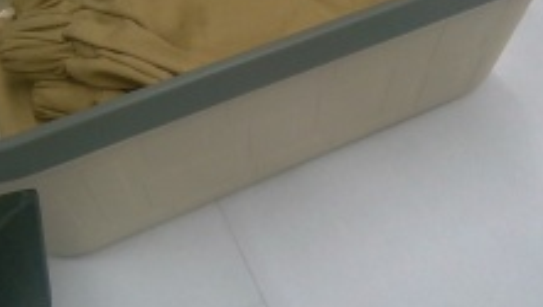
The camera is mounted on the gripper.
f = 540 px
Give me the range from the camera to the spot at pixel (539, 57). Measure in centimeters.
29.0 cm

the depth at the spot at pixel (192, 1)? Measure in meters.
0.265 m

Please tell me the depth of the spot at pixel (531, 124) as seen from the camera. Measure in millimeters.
264 mm

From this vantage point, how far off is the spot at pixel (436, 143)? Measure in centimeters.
25.8 cm

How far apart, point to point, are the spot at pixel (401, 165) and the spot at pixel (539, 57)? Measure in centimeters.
10.8 cm

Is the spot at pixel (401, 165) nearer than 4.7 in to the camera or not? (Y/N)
N

